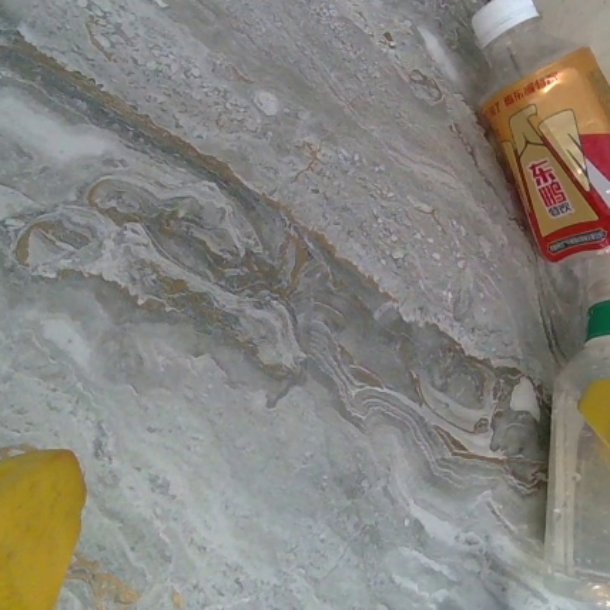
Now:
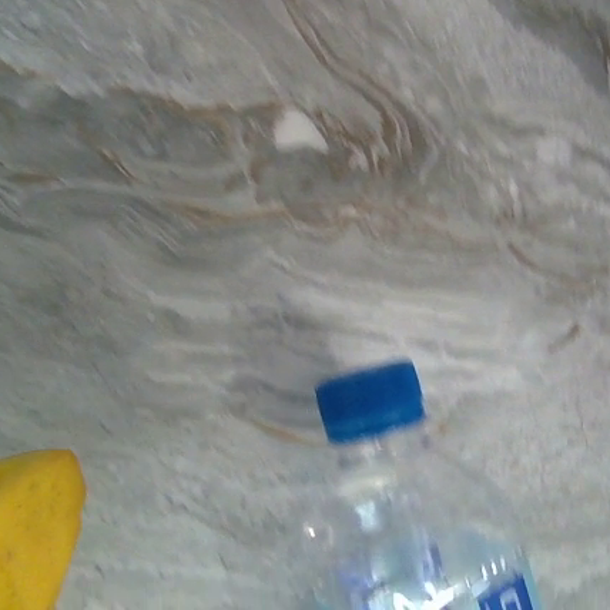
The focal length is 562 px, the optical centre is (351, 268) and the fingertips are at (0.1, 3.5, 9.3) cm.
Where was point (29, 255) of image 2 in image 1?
[347, 441]
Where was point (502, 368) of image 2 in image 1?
out of view
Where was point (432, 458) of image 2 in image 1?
out of view
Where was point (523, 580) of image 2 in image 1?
out of view
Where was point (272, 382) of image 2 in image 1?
out of view
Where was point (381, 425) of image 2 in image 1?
out of view
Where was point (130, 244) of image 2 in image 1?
[409, 454]
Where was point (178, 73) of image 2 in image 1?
[468, 325]
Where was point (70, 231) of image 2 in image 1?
[377, 430]
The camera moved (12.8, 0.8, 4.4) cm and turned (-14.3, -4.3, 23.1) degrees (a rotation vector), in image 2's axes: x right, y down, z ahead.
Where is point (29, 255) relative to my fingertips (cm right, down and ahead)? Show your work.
Match in image 1: (347, 441)
Lens distortion: small
With the camera's turn undone = (347, 441) rotated by (14.3, 4.3, -23.1) degrees = (426, 280)
Shift in x = 426 − 29 = 397 px
Pixels from centre = 426 − 351 = 75 px
Depth = (focal length × move right − pixels from centre × move ahead) / shift = (562 × 12.8 − 75 × 4.4) / 397 = (7193.6 − 330) / 397 = 6863.6 / 397 = 17.3 cm
Right of the camera ≈ -10.1 cm
Down from the camera ≈ -0.4 cm
From the fingertips = (right, down, depth) − fingertips = (-10.1, -0.4, 17.3) − (0.1, 3.5, 9.3) = (-10.2, -3.9, 8.0) cm
If I closed now, would that point be between the fingertips? no
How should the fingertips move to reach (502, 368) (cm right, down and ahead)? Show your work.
Match in image 1: out of view, so can't triangulate
Depth by eye ≈ 23.3 cm
Right of the camera = (x − centre x) × depth / focal length = (502 − 351) × 23.3 / 562 = 6.3 cm
Down from the camera = (y − centre y) × depth / focal length = (368 − 268) × 23.3 / 562 = 4.1 cm
From the fingertips = (right, down, depth) − fingertips = (6.3, 4.1, 23.3) − (0.1, 3.5, 9.3) = (6.2, 0.6, 14.0) cm
If I closed now, would that point be between the fingertips? no
